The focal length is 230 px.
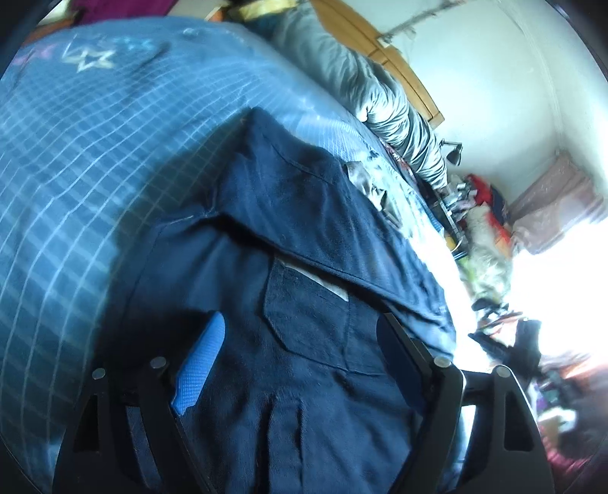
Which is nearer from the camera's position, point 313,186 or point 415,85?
point 313,186

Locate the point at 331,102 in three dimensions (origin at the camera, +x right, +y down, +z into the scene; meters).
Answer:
(0.116, -0.590, 0.787)

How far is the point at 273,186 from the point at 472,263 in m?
1.95

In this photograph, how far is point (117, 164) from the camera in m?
0.11

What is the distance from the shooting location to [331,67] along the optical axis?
825 mm

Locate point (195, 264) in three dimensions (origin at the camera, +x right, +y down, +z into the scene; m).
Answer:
(-0.061, 0.008, 0.123)

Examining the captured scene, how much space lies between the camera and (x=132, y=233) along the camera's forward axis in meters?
0.10

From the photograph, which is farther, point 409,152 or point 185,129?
point 409,152

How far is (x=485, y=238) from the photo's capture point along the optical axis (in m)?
1.51

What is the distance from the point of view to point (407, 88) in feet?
4.36

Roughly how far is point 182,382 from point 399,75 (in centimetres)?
196.2

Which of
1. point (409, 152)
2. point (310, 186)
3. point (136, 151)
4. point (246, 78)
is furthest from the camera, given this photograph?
point (409, 152)

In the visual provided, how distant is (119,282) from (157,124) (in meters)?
0.13

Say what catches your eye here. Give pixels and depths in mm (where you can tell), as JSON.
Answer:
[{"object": "back pocket", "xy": [308, 315]}, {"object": "blue checked bedsheet", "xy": [76, 160]}, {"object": "grey quilt", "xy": [380, 95], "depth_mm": 901}, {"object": "dark blue trousers", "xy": [289, 266]}]

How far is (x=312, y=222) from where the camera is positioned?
0.19 m

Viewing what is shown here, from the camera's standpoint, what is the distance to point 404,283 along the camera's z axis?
0.816 feet

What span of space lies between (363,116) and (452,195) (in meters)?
1.11

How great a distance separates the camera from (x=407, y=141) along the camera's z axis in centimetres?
118.8
